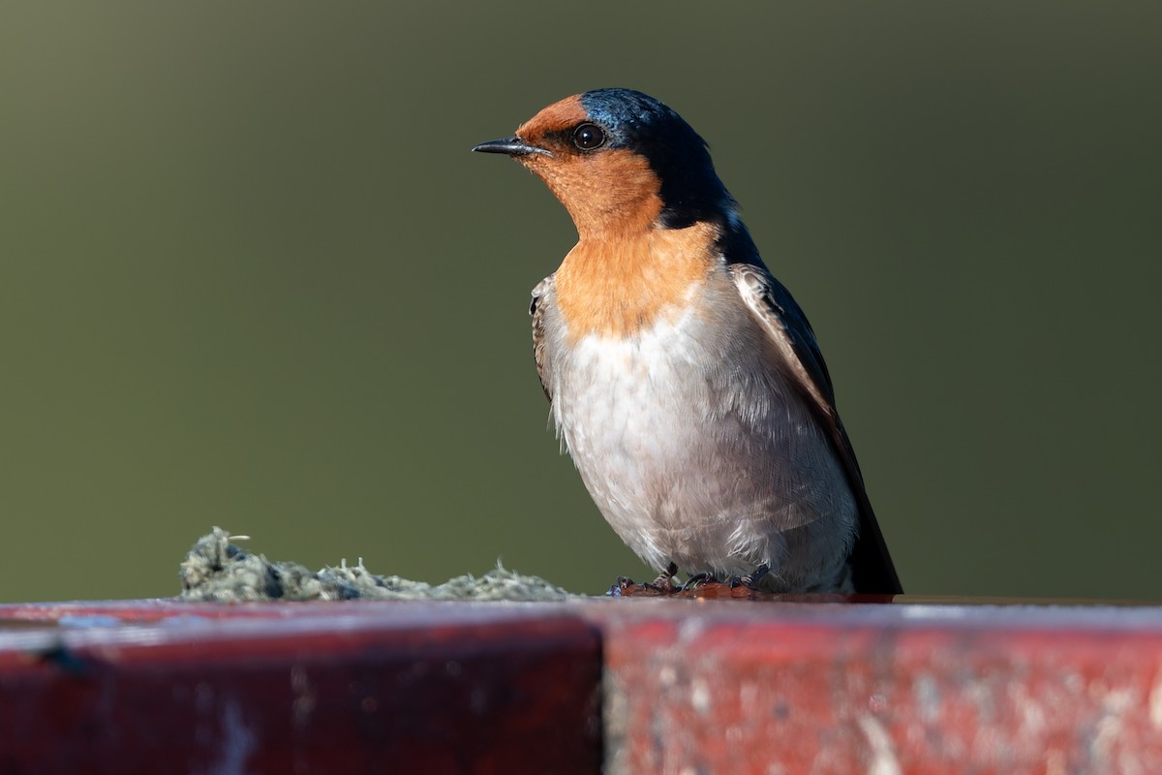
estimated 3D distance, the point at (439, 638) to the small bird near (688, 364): 0.20 m.
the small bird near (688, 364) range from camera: 0.46 m.
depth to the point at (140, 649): 0.26 m.
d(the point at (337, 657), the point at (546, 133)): 0.25 m.
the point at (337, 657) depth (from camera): 0.27 m.
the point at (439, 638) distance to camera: 0.27 m.
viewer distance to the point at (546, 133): 0.50 m.
